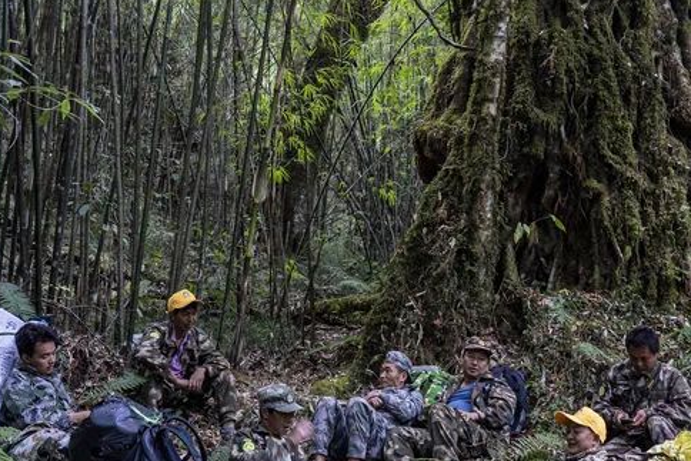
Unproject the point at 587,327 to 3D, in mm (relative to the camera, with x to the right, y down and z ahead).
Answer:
(1415, 565, 5222)

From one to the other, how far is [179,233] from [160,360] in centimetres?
84

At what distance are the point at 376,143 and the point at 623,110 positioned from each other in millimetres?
3310

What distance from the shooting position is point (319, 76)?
24.0 feet

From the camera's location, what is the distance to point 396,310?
17.8 feet

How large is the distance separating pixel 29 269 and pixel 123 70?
1.37 meters

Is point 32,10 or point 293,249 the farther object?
point 293,249

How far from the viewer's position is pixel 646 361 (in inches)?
165

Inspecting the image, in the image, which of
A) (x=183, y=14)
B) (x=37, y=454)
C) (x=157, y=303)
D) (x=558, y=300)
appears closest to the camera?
(x=37, y=454)

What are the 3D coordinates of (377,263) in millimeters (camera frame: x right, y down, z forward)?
(325, 320, 8939)

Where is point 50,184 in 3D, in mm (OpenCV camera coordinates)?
(-1539, -244, 4842)

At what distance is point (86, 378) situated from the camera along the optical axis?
16.5ft

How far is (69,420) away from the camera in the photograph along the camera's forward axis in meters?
4.06

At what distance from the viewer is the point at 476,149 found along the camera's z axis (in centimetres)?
557

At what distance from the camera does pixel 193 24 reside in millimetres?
8888

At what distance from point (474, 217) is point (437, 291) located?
0.52 m

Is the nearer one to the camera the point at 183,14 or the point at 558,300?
the point at 558,300

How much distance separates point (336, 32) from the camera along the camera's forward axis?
8430mm

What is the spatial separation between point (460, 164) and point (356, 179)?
289 centimetres

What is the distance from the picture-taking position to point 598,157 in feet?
18.6

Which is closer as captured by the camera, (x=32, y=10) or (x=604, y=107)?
(x=32, y=10)

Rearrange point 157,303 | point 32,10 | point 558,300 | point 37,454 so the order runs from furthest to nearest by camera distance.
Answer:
1. point 157,303
2. point 558,300
3. point 32,10
4. point 37,454

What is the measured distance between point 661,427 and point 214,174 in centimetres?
441
